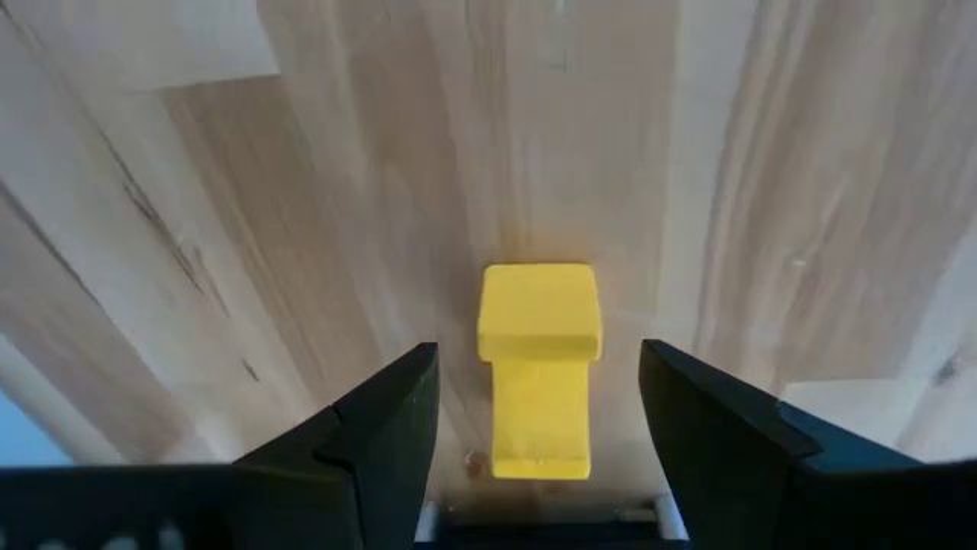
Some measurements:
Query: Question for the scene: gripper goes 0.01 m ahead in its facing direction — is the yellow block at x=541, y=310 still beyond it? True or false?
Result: True.
